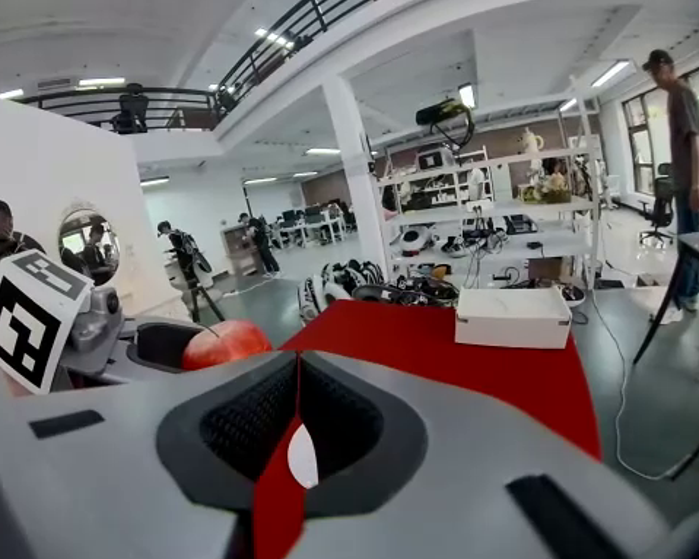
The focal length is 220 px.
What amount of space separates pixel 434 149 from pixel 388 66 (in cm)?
148.3

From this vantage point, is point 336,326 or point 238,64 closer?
point 336,326

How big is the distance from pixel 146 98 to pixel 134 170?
100.83 inches

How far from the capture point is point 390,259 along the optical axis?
2.437 meters

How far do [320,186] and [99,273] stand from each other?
5.235m

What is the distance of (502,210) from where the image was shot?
1.659m

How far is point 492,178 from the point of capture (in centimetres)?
532.0

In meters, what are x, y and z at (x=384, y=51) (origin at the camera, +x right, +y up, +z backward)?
(0.437, 2.049, -1.432)

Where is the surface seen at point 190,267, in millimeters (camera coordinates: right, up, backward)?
(-2833, 141, -3324)

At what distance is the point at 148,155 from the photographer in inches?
82.21

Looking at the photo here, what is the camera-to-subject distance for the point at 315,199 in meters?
5.659

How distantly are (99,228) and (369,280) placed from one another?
2.353m

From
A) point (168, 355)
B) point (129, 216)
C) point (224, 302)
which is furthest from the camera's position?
point (224, 302)

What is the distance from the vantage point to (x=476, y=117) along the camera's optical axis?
150.6 centimetres

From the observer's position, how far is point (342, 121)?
75.54 inches

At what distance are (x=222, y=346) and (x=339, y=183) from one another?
567.8cm

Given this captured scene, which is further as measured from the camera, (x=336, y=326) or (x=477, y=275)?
(x=477, y=275)

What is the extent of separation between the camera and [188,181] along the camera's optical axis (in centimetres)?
352.8

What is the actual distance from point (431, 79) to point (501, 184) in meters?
4.041

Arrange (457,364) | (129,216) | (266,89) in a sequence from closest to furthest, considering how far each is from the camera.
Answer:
1. (457,364)
2. (129,216)
3. (266,89)

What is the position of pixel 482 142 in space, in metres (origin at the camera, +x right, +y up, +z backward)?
(3.813, 3.563, -5.098)

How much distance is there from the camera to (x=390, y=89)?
2742mm

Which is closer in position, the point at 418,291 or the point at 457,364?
the point at 457,364
